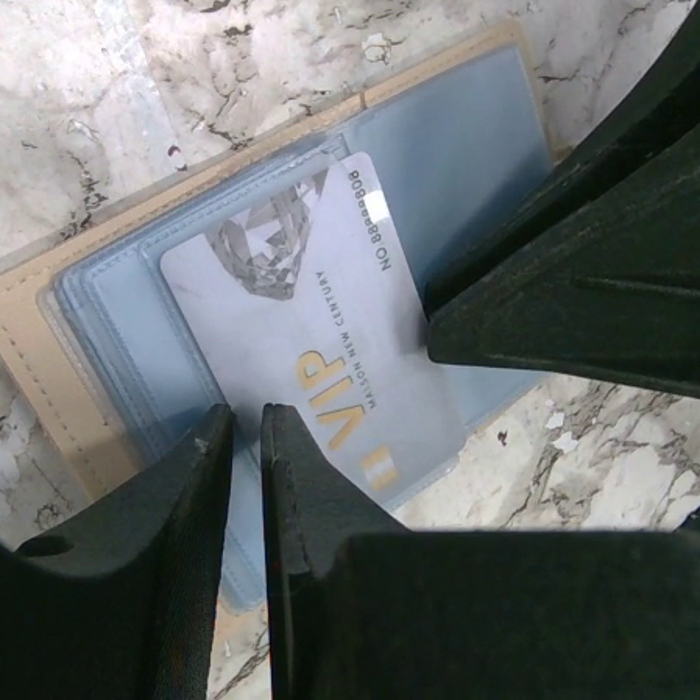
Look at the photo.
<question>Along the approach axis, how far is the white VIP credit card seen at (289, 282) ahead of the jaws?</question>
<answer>2.5 cm along the approach axis.</answer>
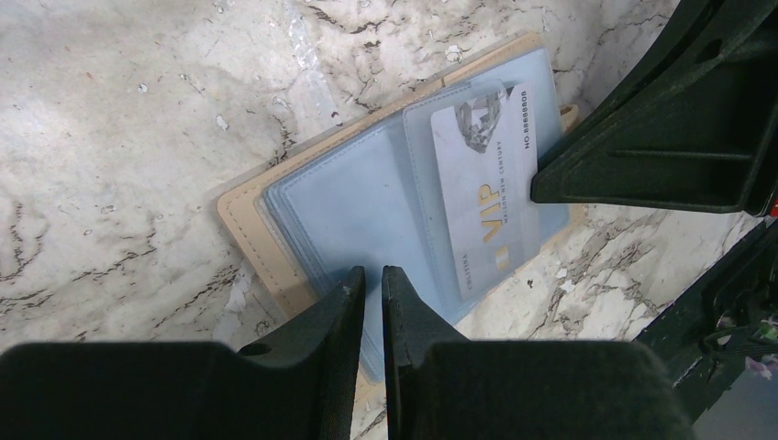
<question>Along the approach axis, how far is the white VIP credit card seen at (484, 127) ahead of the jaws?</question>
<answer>5.3 cm along the approach axis.</answer>
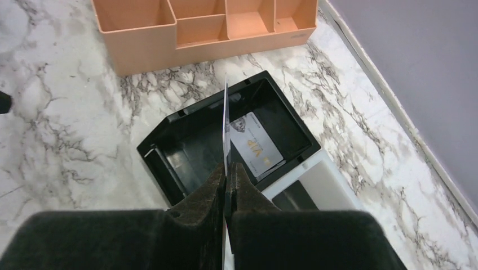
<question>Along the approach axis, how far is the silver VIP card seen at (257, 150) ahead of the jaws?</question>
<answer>12.9 cm along the approach axis.</answer>
